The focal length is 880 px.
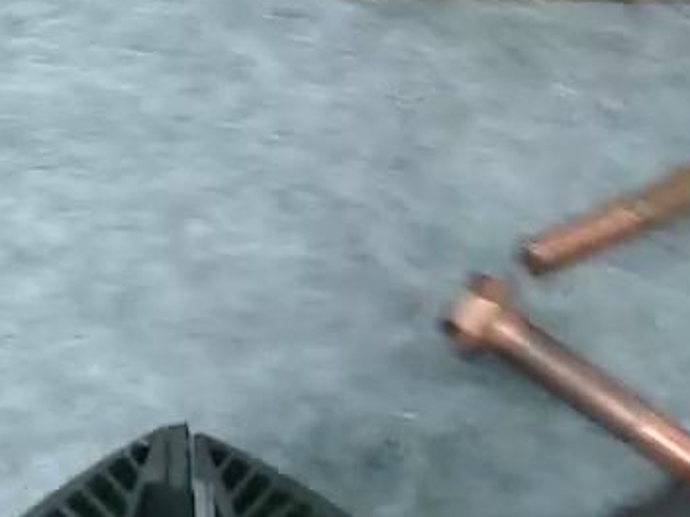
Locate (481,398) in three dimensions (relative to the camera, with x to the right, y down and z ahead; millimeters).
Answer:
(29, 31, 195)

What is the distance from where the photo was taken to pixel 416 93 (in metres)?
0.237

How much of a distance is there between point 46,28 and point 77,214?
5.8 centimetres

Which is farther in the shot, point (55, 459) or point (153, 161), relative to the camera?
point (153, 161)

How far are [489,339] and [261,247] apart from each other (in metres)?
0.055

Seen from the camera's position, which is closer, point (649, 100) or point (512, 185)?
point (512, 185)

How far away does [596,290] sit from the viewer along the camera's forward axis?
215 millimetres

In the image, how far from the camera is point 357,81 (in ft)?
0.773

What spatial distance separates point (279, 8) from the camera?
0.244 meters

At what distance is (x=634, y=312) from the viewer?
21.4cm

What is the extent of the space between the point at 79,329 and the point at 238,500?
0.289 ft

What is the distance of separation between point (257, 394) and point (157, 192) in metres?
0.056

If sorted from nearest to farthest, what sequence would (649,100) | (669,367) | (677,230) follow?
(669,367) < (677,230) < (649,100)

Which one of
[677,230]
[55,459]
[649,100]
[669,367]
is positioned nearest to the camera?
[55,459]

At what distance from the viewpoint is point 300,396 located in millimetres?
188

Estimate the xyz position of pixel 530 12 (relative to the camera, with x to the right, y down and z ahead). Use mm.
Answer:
(51, -68, 259)

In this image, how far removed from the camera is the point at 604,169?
23.4 cm

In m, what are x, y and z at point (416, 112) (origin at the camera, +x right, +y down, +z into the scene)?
(0.018, -0.037, 0.234)

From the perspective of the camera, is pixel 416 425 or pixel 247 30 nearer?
pixel 416 425

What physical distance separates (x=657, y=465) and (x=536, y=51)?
116mm

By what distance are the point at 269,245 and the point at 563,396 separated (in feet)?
0.238

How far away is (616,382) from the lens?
0.665 feet

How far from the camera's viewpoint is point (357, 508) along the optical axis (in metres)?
0.178
